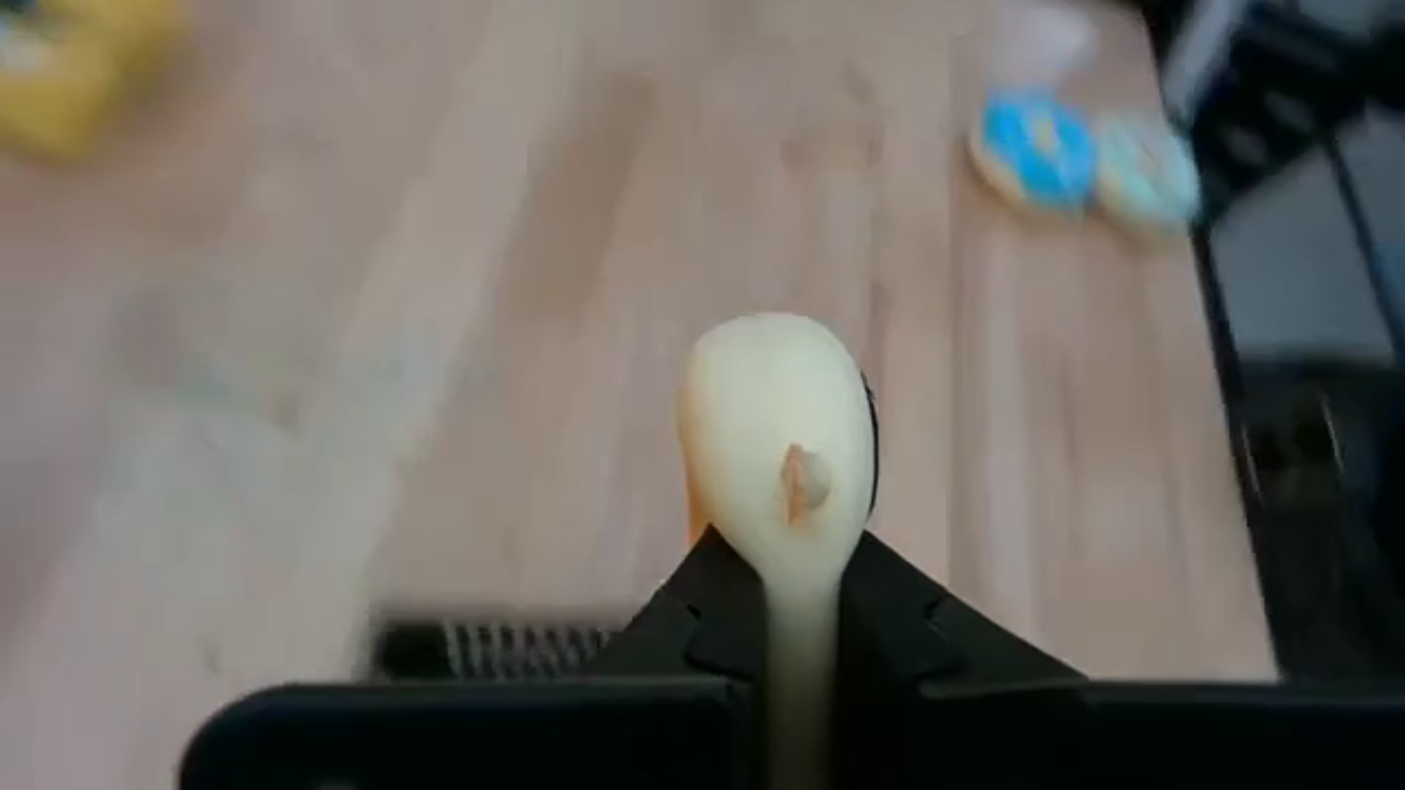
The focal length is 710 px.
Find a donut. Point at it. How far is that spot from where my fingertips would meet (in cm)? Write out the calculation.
Where the fingertips would meet: pixel (774, 527), depth: about 11.0 cm
Donut: pixel (1032, 139), depth: about 43.0 cm
Ahead = object depth - fingertip depth = 43.0 - 11.0 = 32.0 cm
Right of the fingertips: about 18.7 cm
Down from the fingertips: about -18.0 cm
Distance = sqrt(ahead^2 + right^2 + down^2) = sqrt(32.0^2 + 18.7^2 + (-18.0)^2) = 41.2 cm
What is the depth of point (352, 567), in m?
0.260
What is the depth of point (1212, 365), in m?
0.438
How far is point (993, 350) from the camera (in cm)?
39.1
